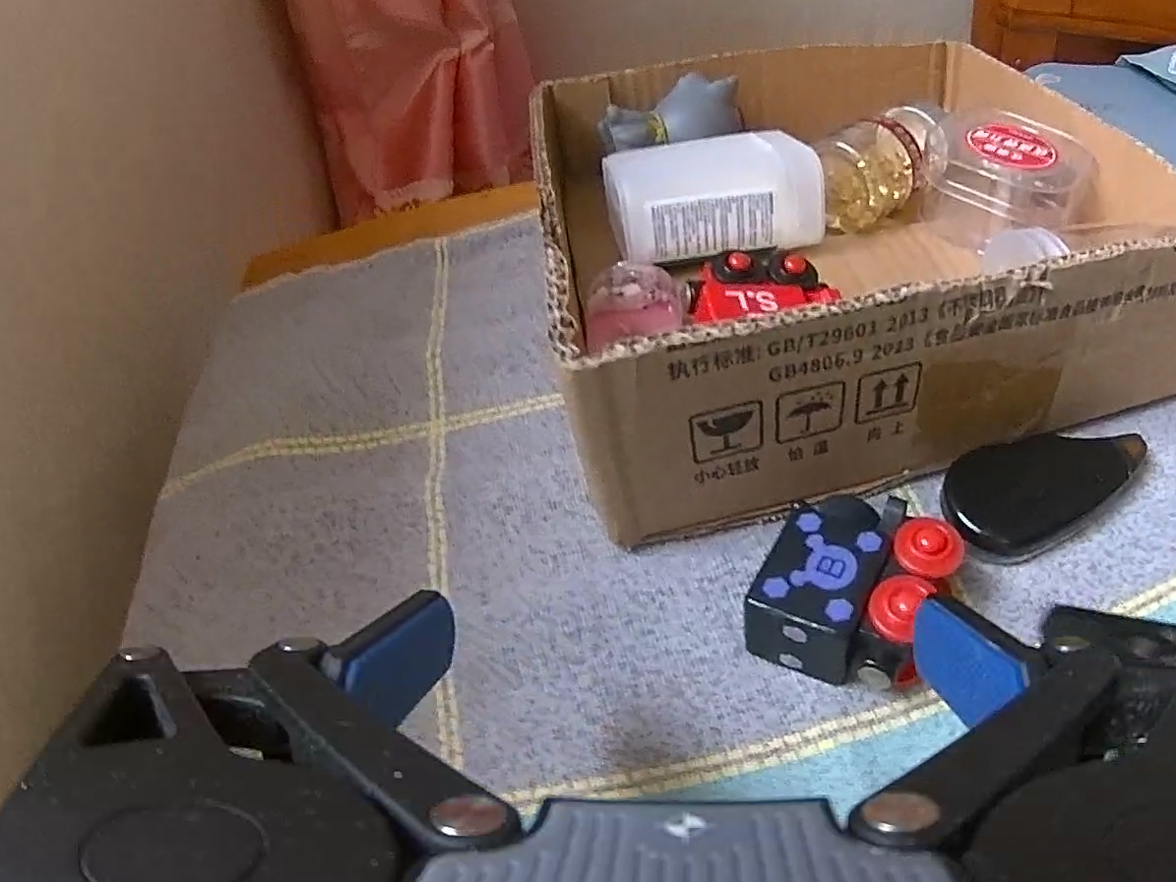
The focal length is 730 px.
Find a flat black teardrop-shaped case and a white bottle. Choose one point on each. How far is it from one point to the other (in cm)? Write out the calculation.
Flat black teardrop-shaped case: pixel (1037, 488), depth ≈ 21.5 cm
White bottle: pixel (712, 193), depth ≈ 27.5 cm
Gap across the image ≈ 15.0 cm
Depth gap = 27.5 - 21.5 = 6.0 cm
Total distance = sqrt(gap across the image^2 + depth gap^2) = sqrt(15.0^2 + 6.0^2) = 16.2 cm
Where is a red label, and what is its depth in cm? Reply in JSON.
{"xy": [1014, 156], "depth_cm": 28.0}
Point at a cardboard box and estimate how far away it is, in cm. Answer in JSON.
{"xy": [988, 375], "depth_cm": 20.8}
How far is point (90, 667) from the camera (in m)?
0.24
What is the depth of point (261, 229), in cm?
53.4
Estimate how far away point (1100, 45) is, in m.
0.86
